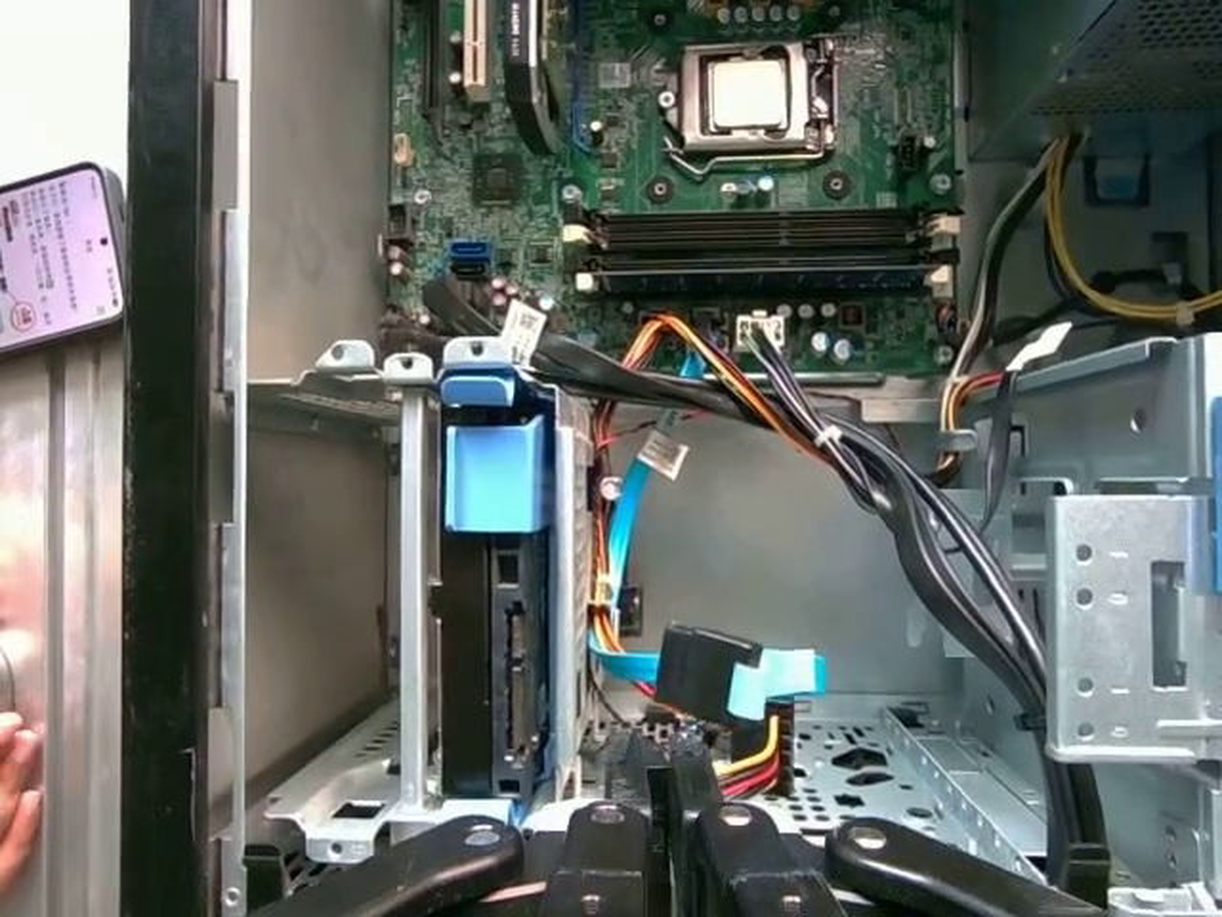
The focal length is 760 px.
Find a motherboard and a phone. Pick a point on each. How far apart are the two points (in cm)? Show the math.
Motherboard: pixel (722, 163), depth ≈ 32.1 cm
Phone: pixel (62, 218), depth ≈ 35.1 cm
Offset in the image plane ≈ 30.6 cm
Depth offset = 35.1 - 32.1 = 3.0 cm
Straight-line distance = √(offset in the image plane² + depth offset²) = √(30.6² + 3.0²) = 30.7 cm
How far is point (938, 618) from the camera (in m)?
0.214
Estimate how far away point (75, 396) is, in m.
0.362
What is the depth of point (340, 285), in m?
0.290
